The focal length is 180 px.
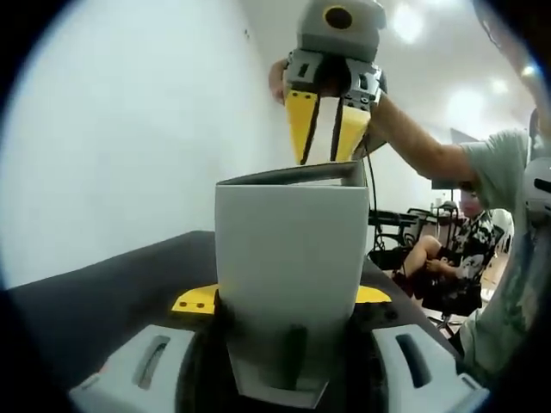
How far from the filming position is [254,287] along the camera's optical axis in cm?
8.0

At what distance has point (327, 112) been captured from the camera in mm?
2232

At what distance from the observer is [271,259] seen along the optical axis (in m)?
0.078

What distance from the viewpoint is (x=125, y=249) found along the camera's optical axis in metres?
0.367

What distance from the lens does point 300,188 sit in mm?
73

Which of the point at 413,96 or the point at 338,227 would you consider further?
the point at 413,96

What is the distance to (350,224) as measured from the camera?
7.1cm

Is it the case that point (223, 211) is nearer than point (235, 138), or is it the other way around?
point (223, 211)

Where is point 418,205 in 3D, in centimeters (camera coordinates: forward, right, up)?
(217.8, 212.8, 1.9)

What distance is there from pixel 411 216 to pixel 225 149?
1067 millimetres

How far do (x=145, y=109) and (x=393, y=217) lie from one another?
39.39 inches

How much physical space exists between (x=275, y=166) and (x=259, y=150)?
0.644 metres

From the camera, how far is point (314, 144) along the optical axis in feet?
7.640

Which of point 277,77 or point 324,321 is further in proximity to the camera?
point 277,77

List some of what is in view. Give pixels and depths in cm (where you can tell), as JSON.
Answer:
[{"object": "flat white lid", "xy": [288, 175], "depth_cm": 8.8}, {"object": "white wall", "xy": [129, 129]}, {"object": "white square cup", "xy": [288, 249], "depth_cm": 7.6}]

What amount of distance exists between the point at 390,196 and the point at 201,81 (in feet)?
8.295

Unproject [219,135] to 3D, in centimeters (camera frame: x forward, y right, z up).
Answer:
(95.1, -34.0, 40.7)

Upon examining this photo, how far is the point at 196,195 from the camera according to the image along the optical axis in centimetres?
77.7
